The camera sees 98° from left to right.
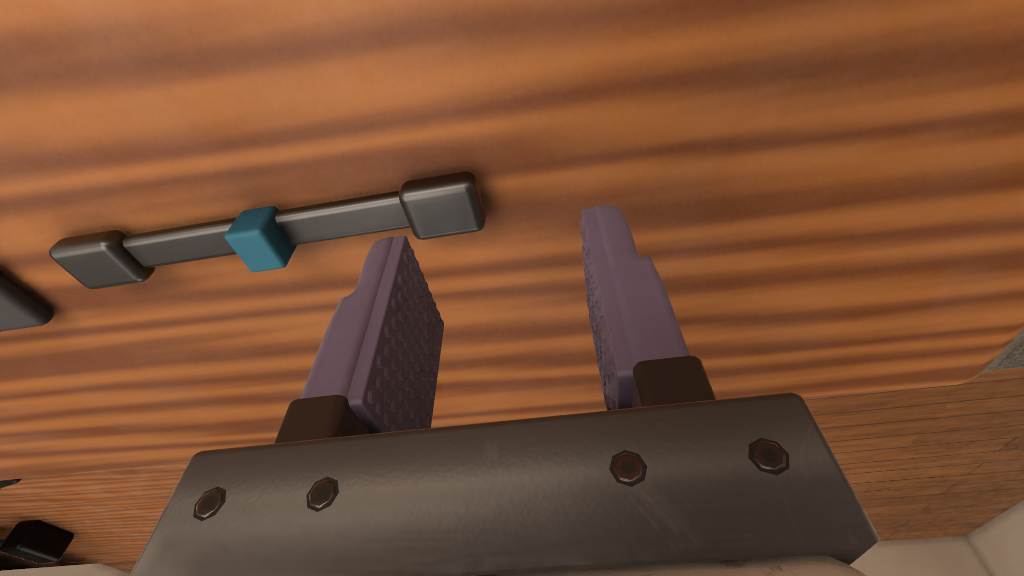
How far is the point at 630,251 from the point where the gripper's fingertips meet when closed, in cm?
4.3

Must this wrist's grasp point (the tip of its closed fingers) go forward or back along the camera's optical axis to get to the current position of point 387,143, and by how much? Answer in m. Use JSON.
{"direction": "forward", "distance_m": 0.032}

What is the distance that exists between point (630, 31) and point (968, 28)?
0.10 m

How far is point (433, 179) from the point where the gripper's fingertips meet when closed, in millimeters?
58

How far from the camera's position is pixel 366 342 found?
9.4cm

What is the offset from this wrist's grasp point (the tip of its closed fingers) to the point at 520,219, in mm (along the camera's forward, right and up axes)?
(56, 6, 24)

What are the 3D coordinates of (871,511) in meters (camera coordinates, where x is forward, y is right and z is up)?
(2.615, 2.098, -1.305)

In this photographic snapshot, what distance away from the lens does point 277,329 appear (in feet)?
0.77

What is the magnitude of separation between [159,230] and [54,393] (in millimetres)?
180

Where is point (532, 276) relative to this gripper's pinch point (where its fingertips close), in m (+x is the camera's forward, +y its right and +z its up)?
(0.079, 0.012, 0.001)

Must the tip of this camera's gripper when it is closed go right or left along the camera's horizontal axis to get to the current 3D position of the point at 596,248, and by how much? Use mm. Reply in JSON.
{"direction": "right", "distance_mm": 22}

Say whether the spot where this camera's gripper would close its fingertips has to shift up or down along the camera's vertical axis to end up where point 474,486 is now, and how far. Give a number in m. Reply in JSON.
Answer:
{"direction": "down", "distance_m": 0.031}

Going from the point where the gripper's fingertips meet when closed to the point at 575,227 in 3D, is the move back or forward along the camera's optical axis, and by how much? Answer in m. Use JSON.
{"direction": "forward", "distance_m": 0.059}

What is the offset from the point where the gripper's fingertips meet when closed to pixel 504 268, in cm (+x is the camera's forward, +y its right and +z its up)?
(7.5, -0.1, 0.5)

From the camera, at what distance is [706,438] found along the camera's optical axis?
60 mm

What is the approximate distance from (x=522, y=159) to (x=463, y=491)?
5.19 inches

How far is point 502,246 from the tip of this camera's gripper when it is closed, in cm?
6.8

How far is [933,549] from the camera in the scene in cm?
292.8

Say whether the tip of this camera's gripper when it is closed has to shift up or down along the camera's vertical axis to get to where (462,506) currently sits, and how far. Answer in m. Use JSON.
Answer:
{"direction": "down", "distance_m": 0.033}

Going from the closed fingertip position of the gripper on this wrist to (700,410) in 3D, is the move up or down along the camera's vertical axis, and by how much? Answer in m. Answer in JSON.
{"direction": "down", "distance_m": 0.022}
